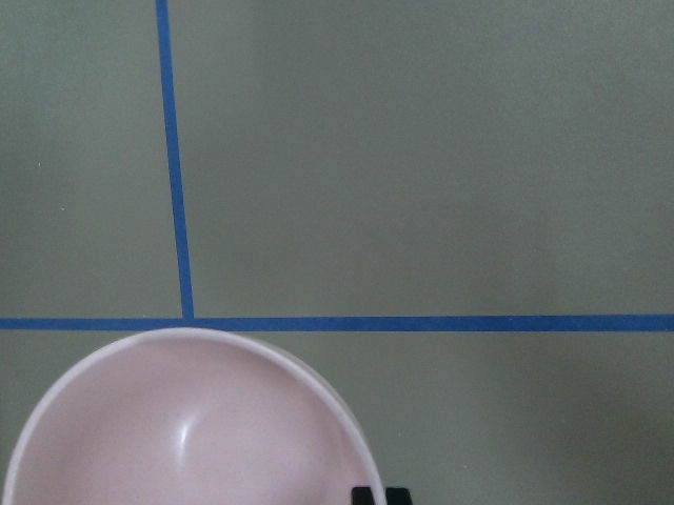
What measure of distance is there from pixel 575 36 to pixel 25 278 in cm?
45.1

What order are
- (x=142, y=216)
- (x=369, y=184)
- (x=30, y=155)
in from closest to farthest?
(x=369, y=184)
(x=142, y=216)
(x=30, y=155)

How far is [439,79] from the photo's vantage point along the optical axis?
12.08 inches

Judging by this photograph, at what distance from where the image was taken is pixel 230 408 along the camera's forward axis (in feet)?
0.643

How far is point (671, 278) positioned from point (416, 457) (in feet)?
0.627

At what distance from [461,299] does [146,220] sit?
9.51 inches

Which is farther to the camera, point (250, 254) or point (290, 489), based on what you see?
point (250, 254)

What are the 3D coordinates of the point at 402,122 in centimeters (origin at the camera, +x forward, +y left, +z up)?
(31.5, -4.2, 8.3)

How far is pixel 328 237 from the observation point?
334 millimetres

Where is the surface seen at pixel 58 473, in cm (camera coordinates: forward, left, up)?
(17.9, 10.3, -8.3)

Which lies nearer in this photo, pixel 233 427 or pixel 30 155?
pixel 233 427

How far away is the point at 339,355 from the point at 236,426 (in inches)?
5.78

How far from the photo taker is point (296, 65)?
333 millimetres

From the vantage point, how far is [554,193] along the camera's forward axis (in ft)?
0.958

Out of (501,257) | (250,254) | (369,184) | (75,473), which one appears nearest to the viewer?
(75,473)

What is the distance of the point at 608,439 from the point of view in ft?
0.956

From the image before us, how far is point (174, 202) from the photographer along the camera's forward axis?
367 mm

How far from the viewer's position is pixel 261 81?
34.1cm

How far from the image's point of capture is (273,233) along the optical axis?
346 mm

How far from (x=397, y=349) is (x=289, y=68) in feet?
0.675

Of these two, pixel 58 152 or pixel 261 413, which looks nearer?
pixel 261 413

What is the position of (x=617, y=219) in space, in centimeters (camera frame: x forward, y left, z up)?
(28.3, -16.4, 1.8)

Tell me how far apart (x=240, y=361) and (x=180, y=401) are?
0.029 meters
